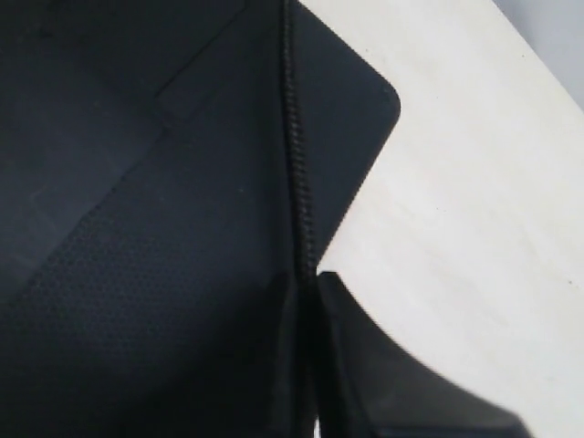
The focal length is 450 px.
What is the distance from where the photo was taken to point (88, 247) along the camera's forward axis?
0.115 metres

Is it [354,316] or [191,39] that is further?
[191,39]

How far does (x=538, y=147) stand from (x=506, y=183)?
61 mm

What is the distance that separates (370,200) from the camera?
0.818ft

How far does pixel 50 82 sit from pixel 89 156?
0.076ft

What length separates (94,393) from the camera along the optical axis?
0.347 feet

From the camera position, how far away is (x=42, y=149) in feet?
0.386

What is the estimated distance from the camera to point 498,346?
0.255 m

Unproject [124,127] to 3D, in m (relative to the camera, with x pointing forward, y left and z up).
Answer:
(0.129, 0.048, 0.021)

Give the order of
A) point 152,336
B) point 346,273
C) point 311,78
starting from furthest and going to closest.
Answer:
point 346,273, point 311,78, point 152,336

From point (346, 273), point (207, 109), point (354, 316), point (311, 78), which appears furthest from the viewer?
point (346, 273)

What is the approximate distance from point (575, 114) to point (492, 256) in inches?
7.88

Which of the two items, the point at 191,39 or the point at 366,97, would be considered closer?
the point at 191,39

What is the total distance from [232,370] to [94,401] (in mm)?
54

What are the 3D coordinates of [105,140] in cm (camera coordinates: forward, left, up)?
(12.6, 5.1, 1.7)

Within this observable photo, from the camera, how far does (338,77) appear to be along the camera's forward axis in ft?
0.570

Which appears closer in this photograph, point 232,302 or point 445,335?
point 232,302

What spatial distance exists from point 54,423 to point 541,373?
261 millimetres

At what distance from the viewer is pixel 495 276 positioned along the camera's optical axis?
274mm

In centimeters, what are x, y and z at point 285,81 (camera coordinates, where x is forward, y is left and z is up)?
(15.9, 0.2, 4.2)

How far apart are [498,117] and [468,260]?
0.129 metres

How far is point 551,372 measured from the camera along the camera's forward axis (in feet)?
0.877

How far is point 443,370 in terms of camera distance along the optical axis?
232 mm
